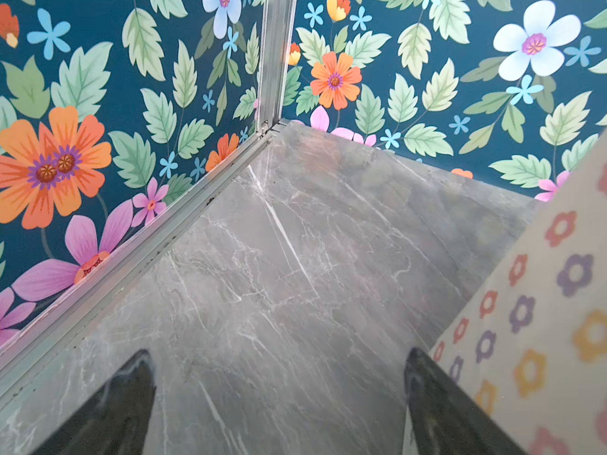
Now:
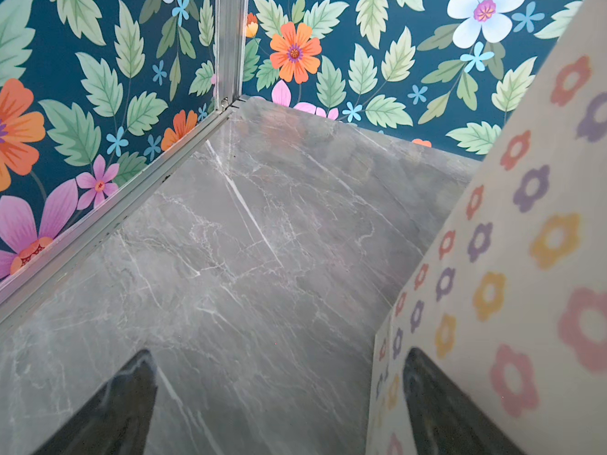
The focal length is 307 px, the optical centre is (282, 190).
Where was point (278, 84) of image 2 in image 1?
[317, 109]
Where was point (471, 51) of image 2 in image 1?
[519, 84]
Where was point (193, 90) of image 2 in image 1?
[237, 115]
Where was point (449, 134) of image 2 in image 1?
[493, 165]
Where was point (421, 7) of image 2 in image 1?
[465, 40]
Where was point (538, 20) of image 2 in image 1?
[594, 54]
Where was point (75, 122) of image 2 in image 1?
[135, 149]
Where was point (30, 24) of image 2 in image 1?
[107, 68]
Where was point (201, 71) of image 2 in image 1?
[245, 97]
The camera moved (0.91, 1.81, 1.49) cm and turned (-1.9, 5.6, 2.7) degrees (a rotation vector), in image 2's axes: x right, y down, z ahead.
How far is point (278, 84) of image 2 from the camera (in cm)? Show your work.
Match in image 1: (317, 109)
Lens distortion: small, but non-square pixels can throw off triangulation
Depth ≈ 53.9 cm
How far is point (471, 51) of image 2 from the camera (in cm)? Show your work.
Match in image 1: (519, 84)
Lens distortion: small, but non-square pixels can throw off triangulation
Depth ≈ 43.4 cm
